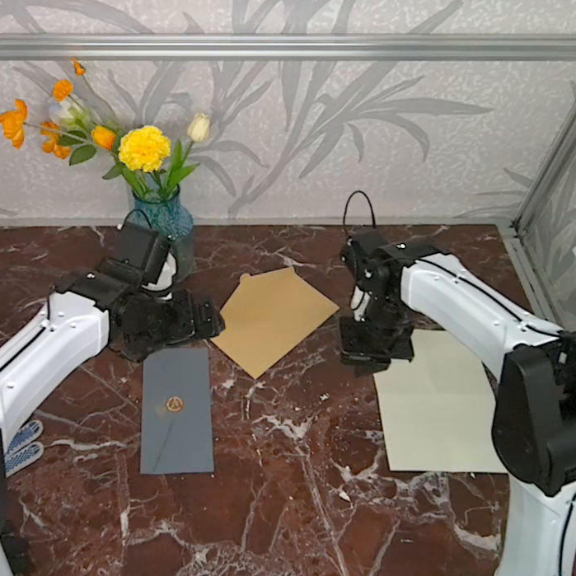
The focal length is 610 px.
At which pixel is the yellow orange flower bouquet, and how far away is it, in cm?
(72, 125), 102.9 cm
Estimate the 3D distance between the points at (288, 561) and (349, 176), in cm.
71.1
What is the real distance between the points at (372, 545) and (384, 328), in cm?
30.7
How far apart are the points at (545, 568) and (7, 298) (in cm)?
91.0
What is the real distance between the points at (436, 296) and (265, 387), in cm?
40.6
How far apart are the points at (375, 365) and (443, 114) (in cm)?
51.6
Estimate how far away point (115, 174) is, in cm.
98.4
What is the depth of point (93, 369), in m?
1.017
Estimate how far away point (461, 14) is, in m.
0.954
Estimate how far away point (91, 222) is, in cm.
125.1
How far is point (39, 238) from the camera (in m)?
1.218
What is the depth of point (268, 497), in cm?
88.0
